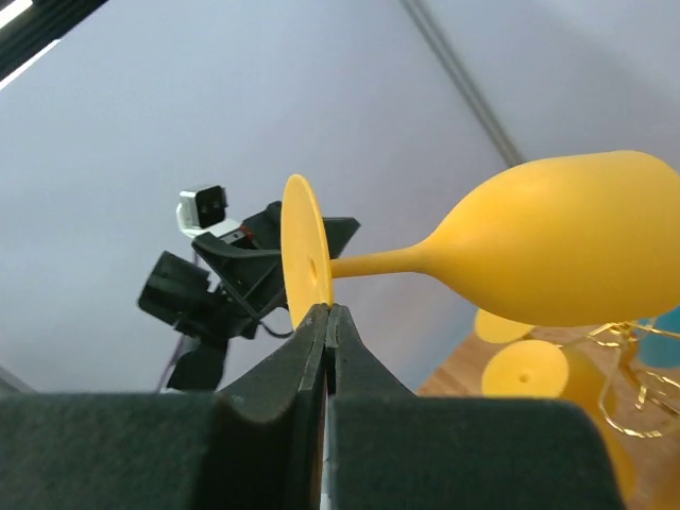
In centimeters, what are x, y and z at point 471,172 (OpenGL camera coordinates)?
(29.5, 18.5, -101.7)

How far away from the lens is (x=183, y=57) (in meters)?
0.793

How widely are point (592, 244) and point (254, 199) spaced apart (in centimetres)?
76.1

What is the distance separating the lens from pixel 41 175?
2.484ft

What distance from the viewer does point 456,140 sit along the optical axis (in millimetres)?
992

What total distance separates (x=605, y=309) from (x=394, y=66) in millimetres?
850

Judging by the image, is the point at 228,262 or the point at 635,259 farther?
the point at 228,262

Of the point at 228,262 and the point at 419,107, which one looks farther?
the point at 419,107

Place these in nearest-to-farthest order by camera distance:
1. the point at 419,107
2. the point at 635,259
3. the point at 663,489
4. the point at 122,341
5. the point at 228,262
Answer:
the point at 635,259
the point at 228,262
the point at 663,489
the point at 122,341
the point at 419,107

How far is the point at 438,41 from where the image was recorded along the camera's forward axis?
0.923m

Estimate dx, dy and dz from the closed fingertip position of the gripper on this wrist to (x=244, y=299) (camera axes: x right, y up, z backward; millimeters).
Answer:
(-86, -23, -282)

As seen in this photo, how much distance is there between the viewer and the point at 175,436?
3.2 cm

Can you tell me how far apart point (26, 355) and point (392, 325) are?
0.694m

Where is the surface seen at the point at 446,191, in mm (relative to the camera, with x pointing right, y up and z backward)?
(237, 140, -1004)

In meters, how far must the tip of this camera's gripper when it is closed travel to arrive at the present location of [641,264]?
0.115

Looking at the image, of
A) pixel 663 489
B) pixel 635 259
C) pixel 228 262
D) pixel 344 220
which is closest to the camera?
pixel 635 259

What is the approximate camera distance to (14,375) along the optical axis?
789 millimetres

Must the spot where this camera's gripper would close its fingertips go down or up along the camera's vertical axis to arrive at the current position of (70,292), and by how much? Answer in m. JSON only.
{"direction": "down", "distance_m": 0.047}

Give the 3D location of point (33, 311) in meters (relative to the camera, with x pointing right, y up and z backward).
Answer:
(-0.523, -0.097, -0.784)

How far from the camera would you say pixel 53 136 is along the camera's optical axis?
2.469ft

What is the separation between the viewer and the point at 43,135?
747 mm

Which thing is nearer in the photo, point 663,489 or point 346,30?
point 663,489

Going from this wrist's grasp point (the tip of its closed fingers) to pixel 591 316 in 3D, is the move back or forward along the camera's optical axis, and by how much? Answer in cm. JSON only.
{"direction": "forward", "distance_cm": 2.5}

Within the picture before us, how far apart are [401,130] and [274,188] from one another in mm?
293

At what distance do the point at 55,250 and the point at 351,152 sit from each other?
0.561 m

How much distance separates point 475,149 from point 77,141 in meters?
0.784

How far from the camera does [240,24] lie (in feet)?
2.673
